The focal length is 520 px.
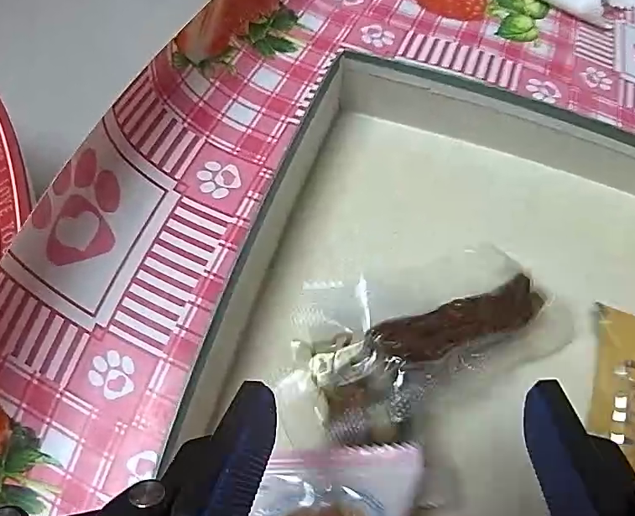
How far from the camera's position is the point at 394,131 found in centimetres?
23.5

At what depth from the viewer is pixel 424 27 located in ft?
0.898

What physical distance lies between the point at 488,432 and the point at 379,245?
85 mm

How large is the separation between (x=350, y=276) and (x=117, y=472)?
118 mm

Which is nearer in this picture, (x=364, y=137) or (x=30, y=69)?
(x=364, y=137)

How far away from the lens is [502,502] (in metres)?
0.157

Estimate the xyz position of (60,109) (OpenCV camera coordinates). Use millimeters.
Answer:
(-584, -325, 1022)

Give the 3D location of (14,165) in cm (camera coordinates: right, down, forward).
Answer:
(-26.9, -7.9, 39.2)

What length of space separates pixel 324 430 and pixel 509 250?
0.358 ft

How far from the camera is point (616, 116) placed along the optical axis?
0.787 ft

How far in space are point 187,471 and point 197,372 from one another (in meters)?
0.069

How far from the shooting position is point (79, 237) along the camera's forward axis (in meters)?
0.189

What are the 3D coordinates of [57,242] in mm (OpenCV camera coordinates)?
(-101, -6, 182)

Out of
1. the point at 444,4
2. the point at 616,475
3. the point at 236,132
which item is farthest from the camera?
the point at 444,4

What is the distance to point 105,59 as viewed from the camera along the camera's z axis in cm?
108.2

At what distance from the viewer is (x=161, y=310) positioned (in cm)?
19.6

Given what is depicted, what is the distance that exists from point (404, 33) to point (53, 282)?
0.221m

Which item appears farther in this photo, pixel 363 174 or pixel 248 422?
pixel 363 174

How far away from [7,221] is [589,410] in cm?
41.6

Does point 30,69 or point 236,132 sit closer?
point 236,132

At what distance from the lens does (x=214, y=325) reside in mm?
162

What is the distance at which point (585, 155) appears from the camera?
0.210 m

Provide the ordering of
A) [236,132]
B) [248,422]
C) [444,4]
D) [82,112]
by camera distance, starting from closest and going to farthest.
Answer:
[248,422]
[236,132]
[444,4]
[82,112]
